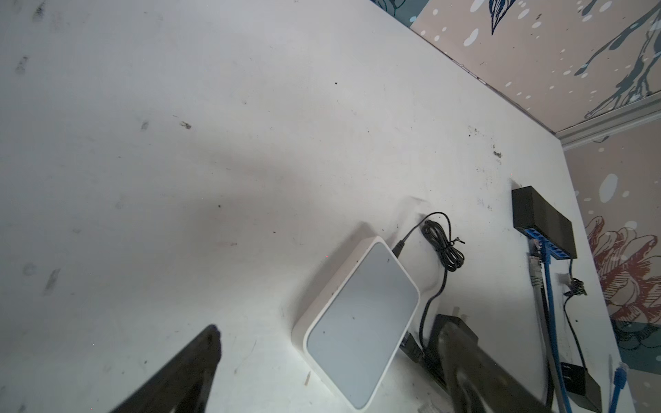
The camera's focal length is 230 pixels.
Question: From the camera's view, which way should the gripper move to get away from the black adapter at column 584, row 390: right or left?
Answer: left

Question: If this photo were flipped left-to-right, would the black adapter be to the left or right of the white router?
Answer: left

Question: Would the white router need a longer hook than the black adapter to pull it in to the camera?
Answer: no

